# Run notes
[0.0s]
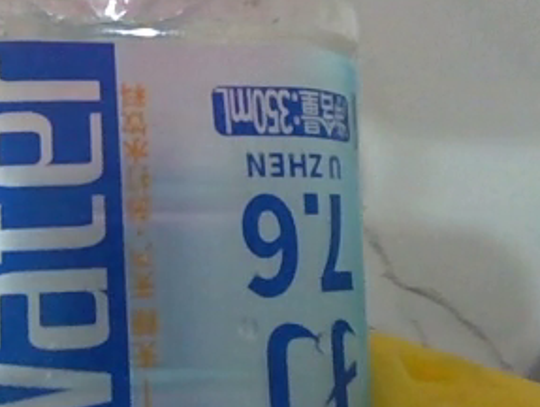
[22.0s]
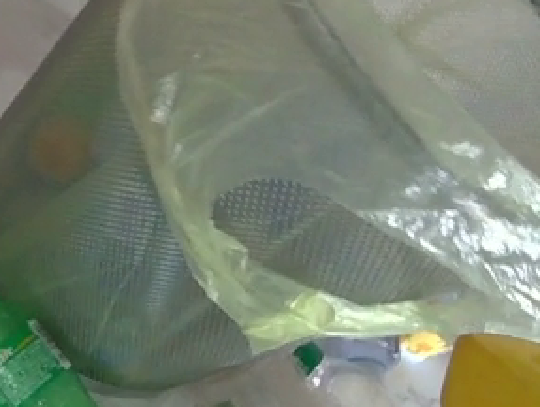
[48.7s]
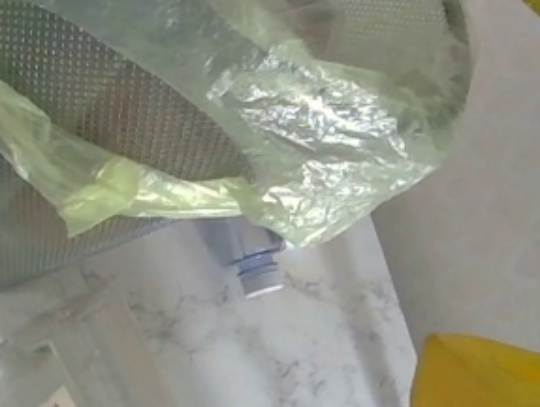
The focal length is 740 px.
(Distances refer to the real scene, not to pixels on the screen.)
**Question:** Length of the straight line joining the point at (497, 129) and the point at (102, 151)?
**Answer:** approx. 64.2 centimeters

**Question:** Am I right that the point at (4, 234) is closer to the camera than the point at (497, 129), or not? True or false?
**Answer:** true

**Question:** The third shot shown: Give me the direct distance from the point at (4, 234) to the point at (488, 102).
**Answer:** approx. 61.9 centimeters

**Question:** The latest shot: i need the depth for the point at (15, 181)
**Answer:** approx. 31.5 centimeters

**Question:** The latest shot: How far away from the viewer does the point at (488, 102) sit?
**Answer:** approx. 83.9 centimeters

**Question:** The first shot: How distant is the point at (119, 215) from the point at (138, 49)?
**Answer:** approx. 1.6 centimeters

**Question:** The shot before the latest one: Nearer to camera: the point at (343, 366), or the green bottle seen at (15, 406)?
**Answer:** the green bottle seen at (15, 406)

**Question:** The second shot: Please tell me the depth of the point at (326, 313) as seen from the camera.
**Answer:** approx. 31.9 centimeters

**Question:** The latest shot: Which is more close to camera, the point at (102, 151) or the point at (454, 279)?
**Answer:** the point at (102, 151)

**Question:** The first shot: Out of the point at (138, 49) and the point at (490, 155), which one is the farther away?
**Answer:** the point at (490, 155)

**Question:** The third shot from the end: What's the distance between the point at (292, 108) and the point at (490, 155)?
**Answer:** approx. 12.8 centimeters

